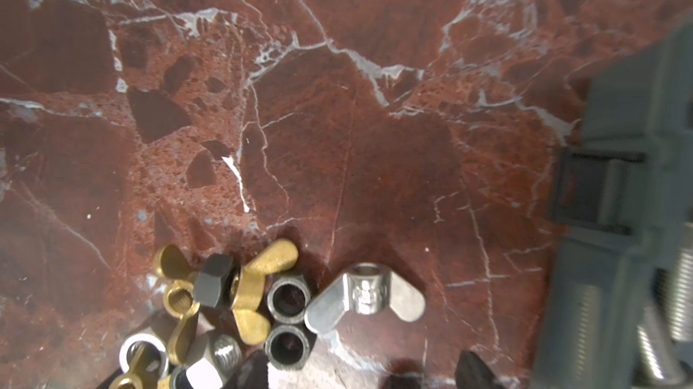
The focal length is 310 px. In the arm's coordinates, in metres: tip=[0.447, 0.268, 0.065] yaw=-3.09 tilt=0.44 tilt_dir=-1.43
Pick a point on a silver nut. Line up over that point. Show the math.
Silver nut: at (214, 356)
Spot straight below the gripper: (367, 313)
Error right in the image ≈ -0.066 m
Error up in the image ≈ -0.018 m
Image right, in the arm's axes = (cos(yaw), sin(yaw)) = (cos(-3.09), sin(-3.09)) = (-0.999, -0.052)
Image up, in the arm's axes = (-sin(yaw), cos(yaw)) = (0.052, -0.999)
Move = error right × image right + error up × image up = -0.066 × (-0.999, -0.052) + (-0.018) × (0.052, -0.999) = (0.065, 0.021) m
Goal = tip + move = (0.447, 0.268) + (0.065, 0.021) = (0.512, 0.289) m
Distance to move = √(0.065² + 0.021²) = 0.068 m
Already lined up (within 0.02 m)? 0.068 ≥ 0.02, so no
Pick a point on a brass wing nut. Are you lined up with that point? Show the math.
Brass wing nut: at (277, 258)
Spot straight below the gripper: (367, 313)
Error right in the image ≈ -0.042 m
Error up in the image ≈ 0.020 m
Image right, in the arm's axes = (cos(yaw), sin(yaw)) = (cos(-3.09), sin(-3.09)) = (-0.999, -0.052)
Image up, in the arm's axes = (-sin(yaw), cos(yaw)) = (0.052, -0.999)
Move = error right × image right + error up × image up = -0.042 × (-0.999, -0.052) + 0.020 × (0.052, -0.999) = (0.043, -0.018) m
Goal = tip + move = (0.447, 0.268) + (0.043, -0.018) = (0.490, 0.250) m
Distance to move = √(0.043² + (-0.018)²) = 0.047 m
Lined up (within 0.02 m)? 0.047 ≥ 0.02, so no
